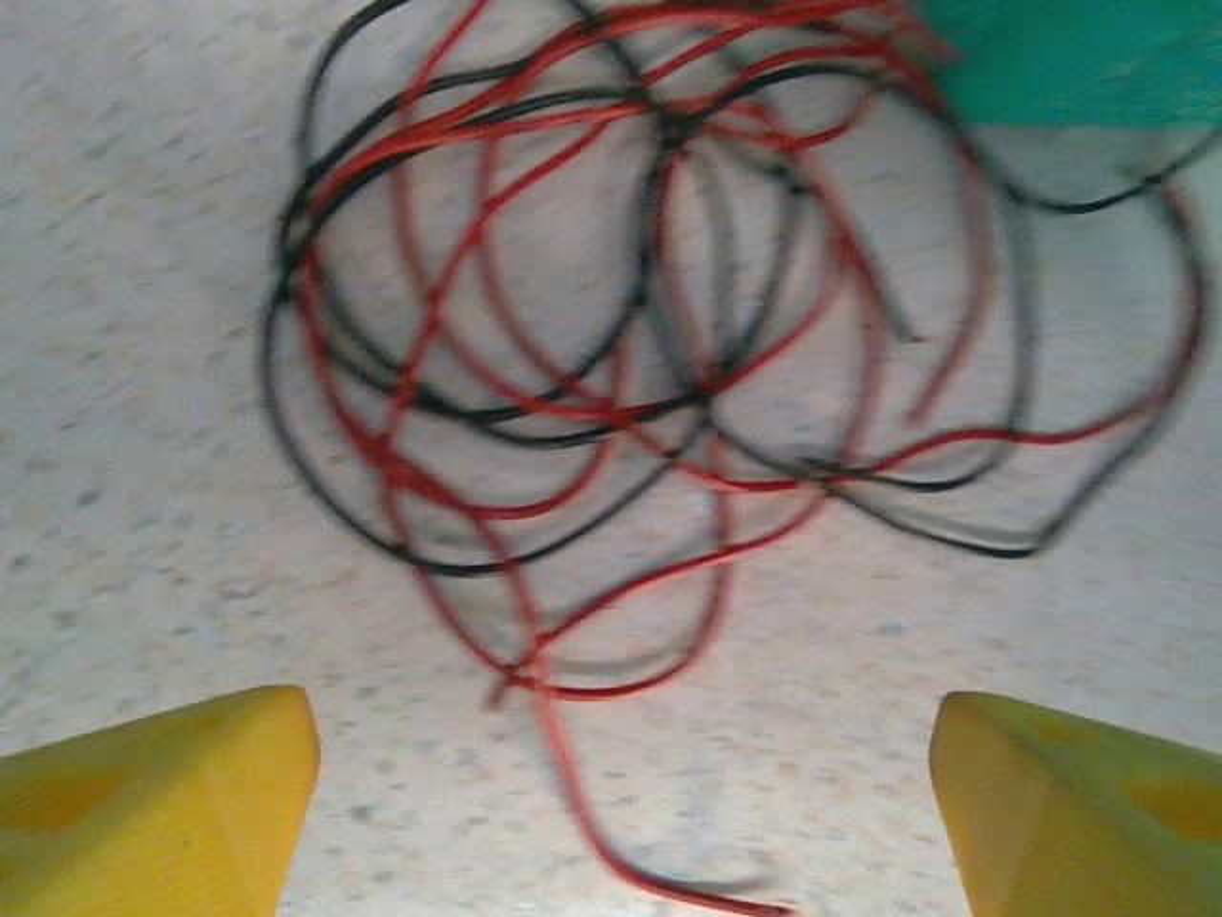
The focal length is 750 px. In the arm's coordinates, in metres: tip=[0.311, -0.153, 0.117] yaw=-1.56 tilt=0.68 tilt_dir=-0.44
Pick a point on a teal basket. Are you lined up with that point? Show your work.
Teal basket: at (1045, 62)
Where the gripper would land if lowered vertically: (491, 641)
Gap right in the picture ≈ 0.141 m
Gap up in the picture ≈ 0.155 m
Picture right, in the arm's axes = (cos(yaw), sin(yaw)) = (cos(-1.56), sin(-1.56)) = (0.011, -1.000)
Picture up, in the arm's axes = (-sin(yaw), cos(yaw)) = (1.000, 0.011)
Move = gap right * picture right + gap up * picture up = 0.141 * (0.011, -1.000) + 0.155 * (1.000, 0.011) = (0.157, -0.139) m
New position = tip + move = (0.311, -0.153) + (0.157, -0.139) = (0.468, -0.292) m
Length of the move = sqrt(0.157^2 + (-0.139)^2) = 0.210 m
Lined up (within 0.02 m)? 0.210 >= 0.02, so no
